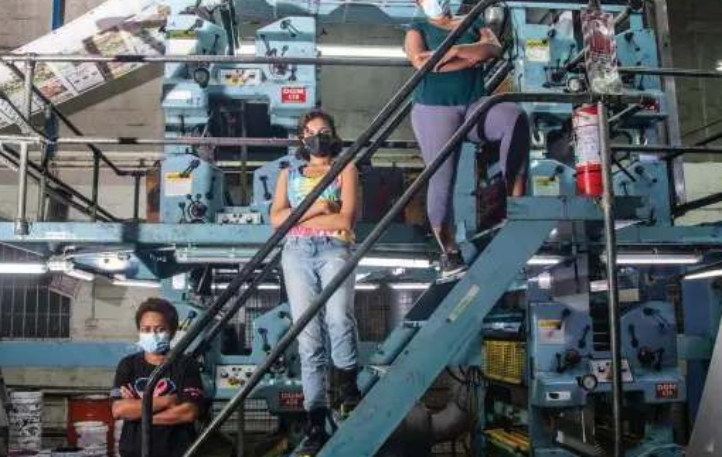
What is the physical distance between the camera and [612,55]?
10.2 feet

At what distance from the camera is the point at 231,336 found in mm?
6536

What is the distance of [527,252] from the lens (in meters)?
3.30

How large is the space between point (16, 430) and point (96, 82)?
5989mm

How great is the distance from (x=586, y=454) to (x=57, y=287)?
8.73 m

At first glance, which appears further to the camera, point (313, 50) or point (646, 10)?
point (646, 10)

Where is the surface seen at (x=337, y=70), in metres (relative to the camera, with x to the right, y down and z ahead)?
(-0.49, -3.16, 12.42)

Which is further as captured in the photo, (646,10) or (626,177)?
(646,10)

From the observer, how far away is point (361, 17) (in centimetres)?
709

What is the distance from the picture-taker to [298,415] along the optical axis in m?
5.33

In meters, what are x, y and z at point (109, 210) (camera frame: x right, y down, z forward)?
(-4.63, -0.34, 11.01)

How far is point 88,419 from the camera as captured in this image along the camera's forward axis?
8181mm

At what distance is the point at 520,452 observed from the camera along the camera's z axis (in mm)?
5496

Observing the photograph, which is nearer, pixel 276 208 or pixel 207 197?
pixel 276 208

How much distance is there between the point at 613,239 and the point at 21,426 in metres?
7.91

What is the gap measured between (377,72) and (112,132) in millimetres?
5325

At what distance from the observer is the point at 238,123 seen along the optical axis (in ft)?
20.7

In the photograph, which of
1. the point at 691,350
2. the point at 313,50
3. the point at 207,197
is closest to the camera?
the point at 207,197

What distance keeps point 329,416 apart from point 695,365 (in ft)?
20.4

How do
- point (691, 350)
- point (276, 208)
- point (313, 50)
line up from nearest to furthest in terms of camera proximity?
1. point (276, 208)
2. point (313, 50)
3. point (691, 350)

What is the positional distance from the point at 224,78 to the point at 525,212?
121 inches

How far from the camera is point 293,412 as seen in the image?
5.11m

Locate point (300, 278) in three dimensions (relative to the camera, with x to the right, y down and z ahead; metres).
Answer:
(-0.34, 0.28, 3.45)
